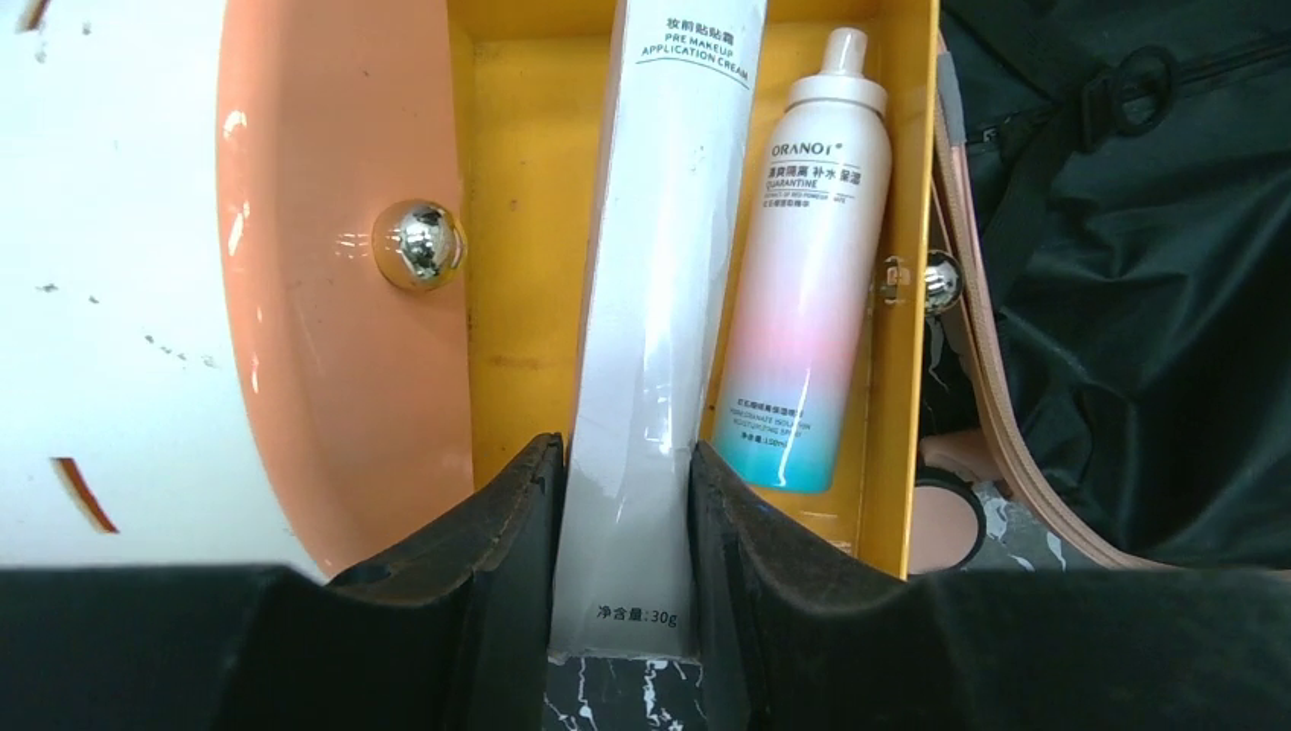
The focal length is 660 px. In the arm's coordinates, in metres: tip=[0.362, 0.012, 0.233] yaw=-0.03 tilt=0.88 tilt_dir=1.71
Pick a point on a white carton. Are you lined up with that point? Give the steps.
White carton: at (684, 61)
Where the gripper would land, going straight down: (622, 450)
Offset right in the picture ≈ 0.016 m
Offset up in the picture ≈ 0.082 m
Picture right, in the arm's axes = (cos(yaw), sin(yaw)) = (cos(-0.03), sin(-0.03)) = (1.000, -0.030)
Picture up, in the arm's axes = (-sin(yaw), cos(yaw)) = (0.030, 1.000)
Move = offset right × picture right + offset up × picture up = 0.016 × (1.000, -0.030) + 0.082 × (0.030, 1.000) = (0.018, 0.082) m
Target = tip + move = (0.362, 0.012) + (0.018, 0.082) = (0.380, 0.094) m
Length of the move = √(0.018² + 0.082²) = 0.084 m
Lined up (within 0.02 m)? 0.084 ≥ 0.02, so no
